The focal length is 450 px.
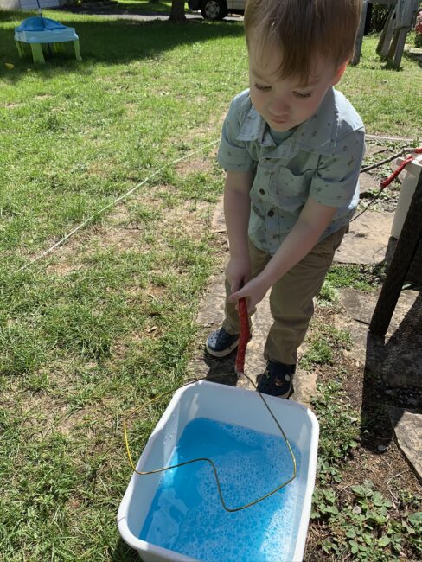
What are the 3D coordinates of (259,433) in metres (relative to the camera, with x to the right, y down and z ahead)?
(0.15, 0.48, 1.42)

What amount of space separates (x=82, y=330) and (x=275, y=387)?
32.0 inches

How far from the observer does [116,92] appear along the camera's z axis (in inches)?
189

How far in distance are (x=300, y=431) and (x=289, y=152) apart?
2.58ft

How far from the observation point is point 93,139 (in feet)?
11.9

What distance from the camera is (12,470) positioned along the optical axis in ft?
4.56

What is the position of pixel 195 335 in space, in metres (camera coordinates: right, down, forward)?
(-0.06, 0.22, 1.85)

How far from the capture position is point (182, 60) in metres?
6.49

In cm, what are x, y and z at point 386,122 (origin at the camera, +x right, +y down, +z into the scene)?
(158, -142, 408)

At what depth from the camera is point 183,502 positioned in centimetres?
128

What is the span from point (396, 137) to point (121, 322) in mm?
2972

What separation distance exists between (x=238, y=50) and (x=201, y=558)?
24.7 feet

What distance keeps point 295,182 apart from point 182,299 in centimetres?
92

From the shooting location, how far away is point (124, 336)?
1.85 m

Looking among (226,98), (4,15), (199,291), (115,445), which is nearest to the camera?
(115,445)

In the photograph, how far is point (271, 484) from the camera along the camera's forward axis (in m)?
1.33

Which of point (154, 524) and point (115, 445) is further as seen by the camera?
point (115, 445)

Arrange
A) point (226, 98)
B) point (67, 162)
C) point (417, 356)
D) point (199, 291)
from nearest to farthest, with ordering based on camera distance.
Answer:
point (417, 356)
point (199, 291)
point (67, 162)
point (226, 98)

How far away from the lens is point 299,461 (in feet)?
4.36

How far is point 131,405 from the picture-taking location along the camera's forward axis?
62.3 inches

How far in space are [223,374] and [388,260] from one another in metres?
1.12

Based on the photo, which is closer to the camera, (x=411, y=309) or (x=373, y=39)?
(x=411, y=309)

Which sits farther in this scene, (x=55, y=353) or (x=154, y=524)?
(x=55, y=353)
